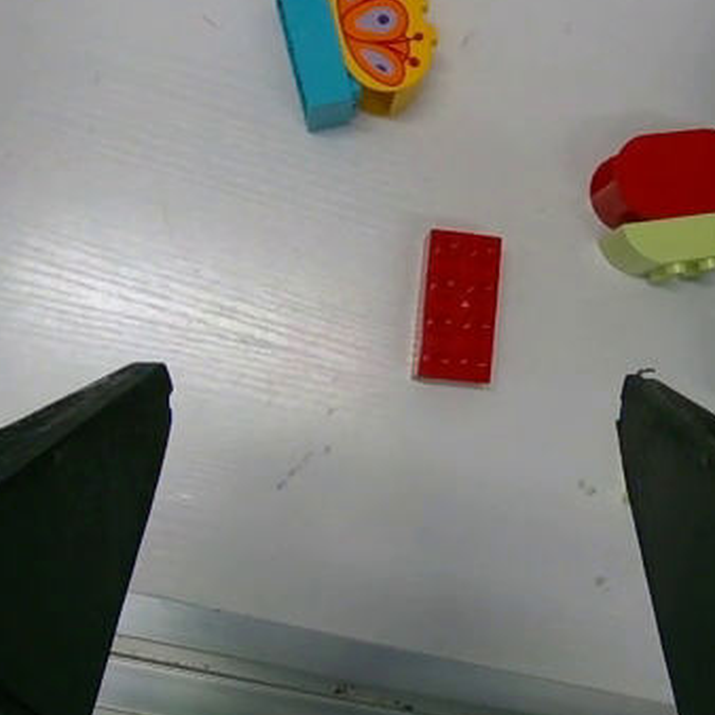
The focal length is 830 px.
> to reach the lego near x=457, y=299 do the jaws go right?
yes
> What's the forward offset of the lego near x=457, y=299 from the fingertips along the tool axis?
Approx. 14.1 cm.
